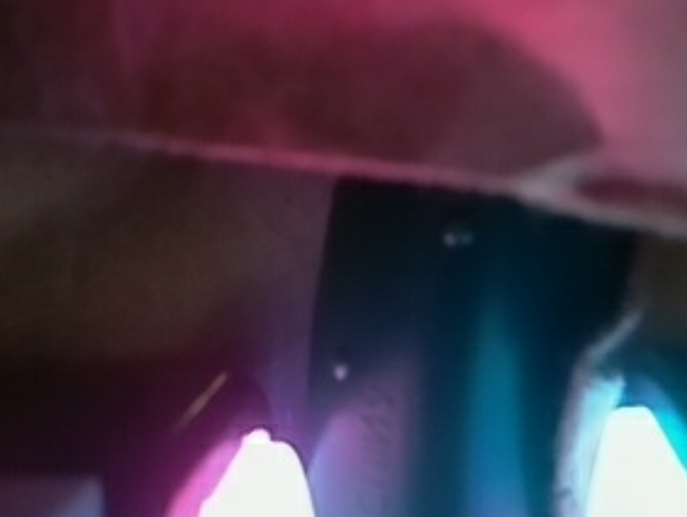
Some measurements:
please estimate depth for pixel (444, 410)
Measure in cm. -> It's about 7.0cm away.
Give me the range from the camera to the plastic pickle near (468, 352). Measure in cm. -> About 7.0cm.
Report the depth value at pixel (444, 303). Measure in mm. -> I'd say 70mm.
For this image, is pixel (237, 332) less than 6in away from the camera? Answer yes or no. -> Yes
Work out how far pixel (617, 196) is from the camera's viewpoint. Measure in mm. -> 74mm from the camera.
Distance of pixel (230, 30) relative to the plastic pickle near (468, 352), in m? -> I get 0.036m.
